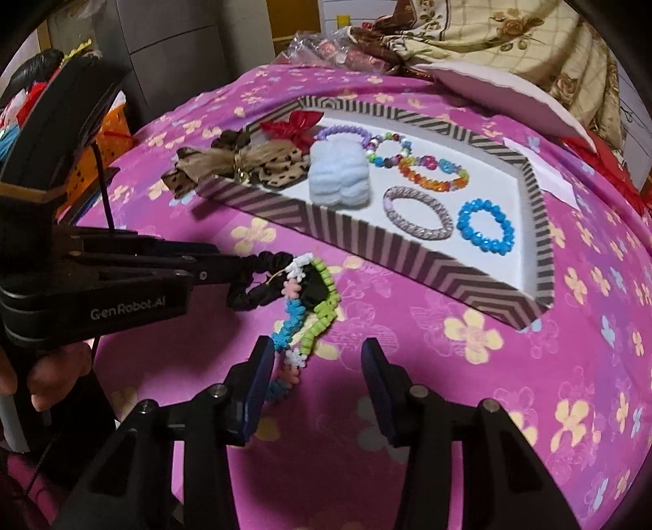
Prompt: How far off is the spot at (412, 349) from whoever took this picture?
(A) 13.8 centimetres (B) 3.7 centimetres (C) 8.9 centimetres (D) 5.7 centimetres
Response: (A) 13.8 centimetres

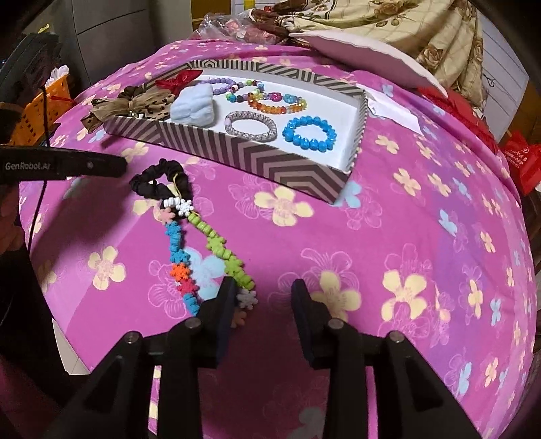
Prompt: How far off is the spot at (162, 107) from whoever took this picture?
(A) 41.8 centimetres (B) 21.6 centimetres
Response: (B) 21.6 centimetres

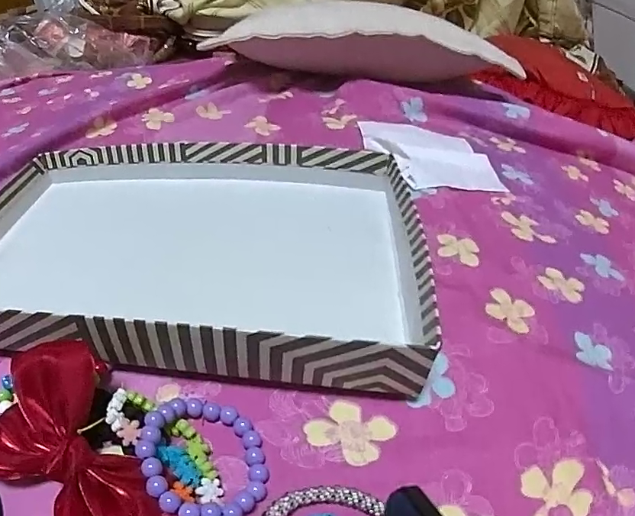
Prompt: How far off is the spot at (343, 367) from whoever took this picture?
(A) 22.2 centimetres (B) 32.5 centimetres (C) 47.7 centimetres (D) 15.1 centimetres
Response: (A) 22.2 centimetres

